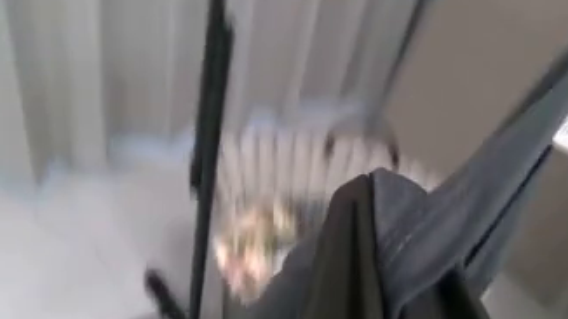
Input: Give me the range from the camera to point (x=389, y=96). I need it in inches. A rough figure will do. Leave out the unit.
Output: 72
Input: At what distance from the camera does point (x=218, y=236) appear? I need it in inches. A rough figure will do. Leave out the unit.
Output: 33
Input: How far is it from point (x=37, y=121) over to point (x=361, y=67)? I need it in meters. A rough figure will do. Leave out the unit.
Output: 1.07
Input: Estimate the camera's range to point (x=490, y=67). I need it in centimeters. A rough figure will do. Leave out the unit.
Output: 152
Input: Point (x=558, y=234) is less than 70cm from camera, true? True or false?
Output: False
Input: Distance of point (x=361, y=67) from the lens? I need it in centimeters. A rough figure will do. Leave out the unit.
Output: 200
